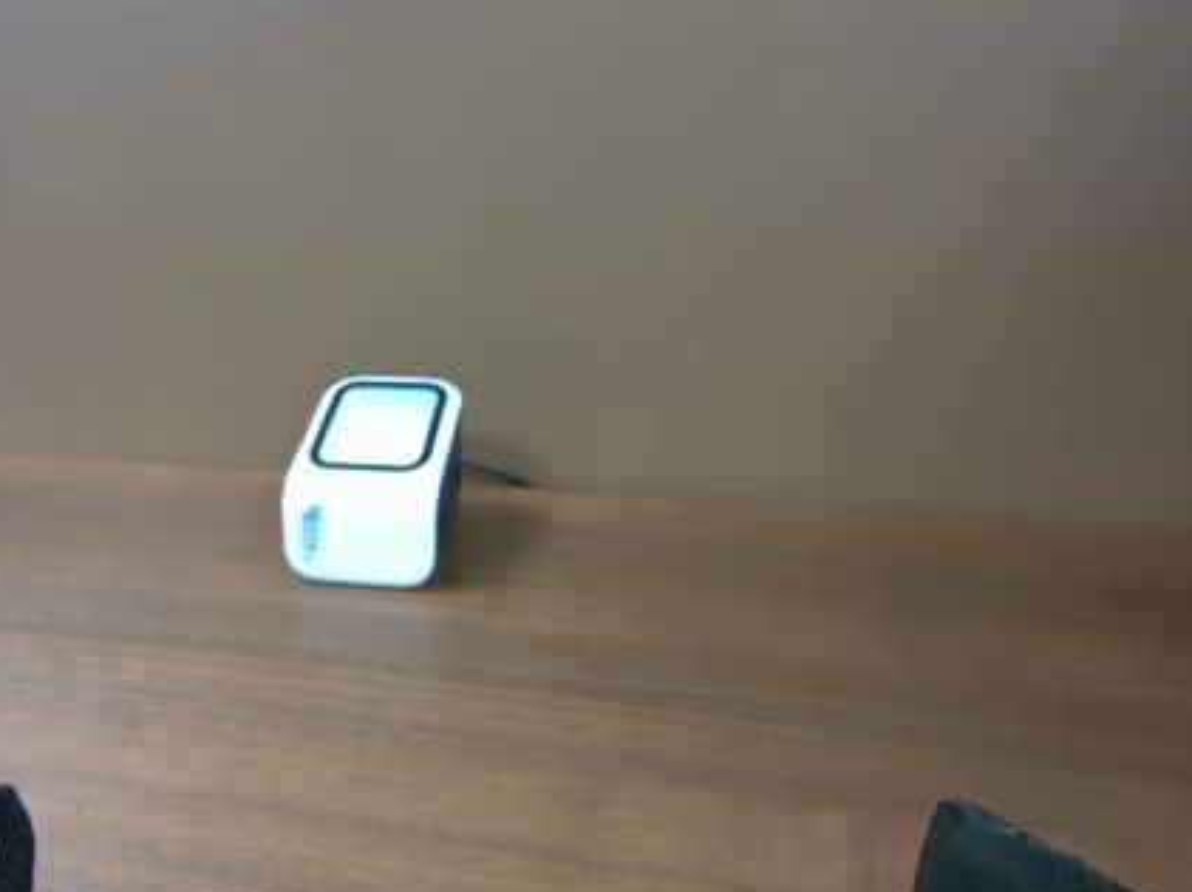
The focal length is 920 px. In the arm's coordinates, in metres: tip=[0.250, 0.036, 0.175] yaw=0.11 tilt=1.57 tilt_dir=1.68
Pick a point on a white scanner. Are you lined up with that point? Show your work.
White scanner: at (377, 479)
Spot straight below the gripper: below the picture
Offset right in the picture ≈ -0.060 m
Offset up in the picture ≈ 0.400 m
Picture right, in the arm's axes = (cos(yaw), sin(yaw)) = (cos(0.11), sin(0.11)) = (0.994, 0.110)
Picture up, in the arm's axes = (-sin(yaw), cos(yaw)) = (-0.110, 0.994)
Move = offset right × picture right + offset up × picture up = -0.060 × (0.994, 0.110) + 0.400 × (-0.110, 0.994) = (-0.104, 0.391) m
Target = tip + move = (0.250, 0.036) + (-0.104, 0.391) = (0.146, 0.427) m
Length of the move = √((-0.104)² + 0.391²) = 0.405 m
Lined up (within 0.02 m)? 0.405 ≥ 0.02, so no
